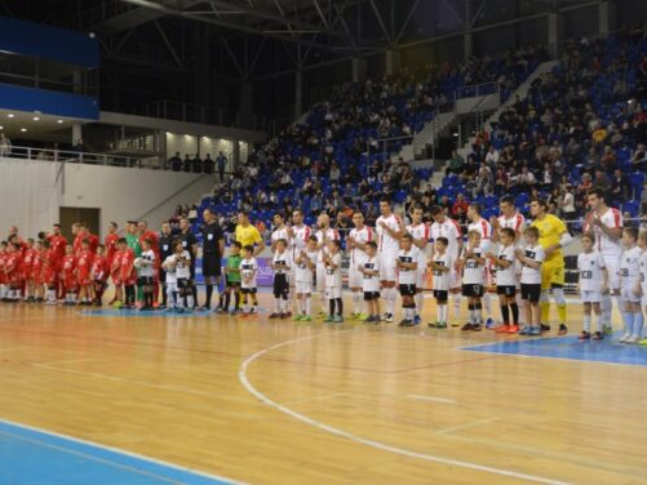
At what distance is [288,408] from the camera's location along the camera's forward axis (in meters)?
6.91

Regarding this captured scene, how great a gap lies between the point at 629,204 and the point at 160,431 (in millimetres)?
19329

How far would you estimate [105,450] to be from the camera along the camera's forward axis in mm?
5426

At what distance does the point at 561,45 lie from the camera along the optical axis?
34063mm

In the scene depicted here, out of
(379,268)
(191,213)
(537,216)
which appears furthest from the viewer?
(191,213)

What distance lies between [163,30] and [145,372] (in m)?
39.6

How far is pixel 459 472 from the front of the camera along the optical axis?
490 cm

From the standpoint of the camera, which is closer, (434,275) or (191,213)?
(434,275)

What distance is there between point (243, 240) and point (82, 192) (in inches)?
888

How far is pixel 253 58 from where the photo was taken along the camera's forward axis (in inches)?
1907

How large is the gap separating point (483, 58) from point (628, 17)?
252 inches

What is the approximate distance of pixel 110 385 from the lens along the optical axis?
816 cm

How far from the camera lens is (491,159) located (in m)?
28.3

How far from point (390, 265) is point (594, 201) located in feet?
14.5

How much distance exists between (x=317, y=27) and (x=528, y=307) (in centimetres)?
2669

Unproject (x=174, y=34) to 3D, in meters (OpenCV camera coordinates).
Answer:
(-8.46, -11.88, 46.19)

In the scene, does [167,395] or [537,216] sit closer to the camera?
[167,395]

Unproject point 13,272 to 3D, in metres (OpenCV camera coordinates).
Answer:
(-8.76, 0.86, 22.94)

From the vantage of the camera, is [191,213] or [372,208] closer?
[372,208]

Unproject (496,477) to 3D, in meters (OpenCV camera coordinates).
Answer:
(1.02, 1.39, 4.77)

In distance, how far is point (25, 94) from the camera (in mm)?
36875

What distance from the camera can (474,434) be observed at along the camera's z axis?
5.92m

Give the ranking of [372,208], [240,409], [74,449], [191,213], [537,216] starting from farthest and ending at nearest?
[191,213], [372,208], [537,216], [240,409], [74,449]
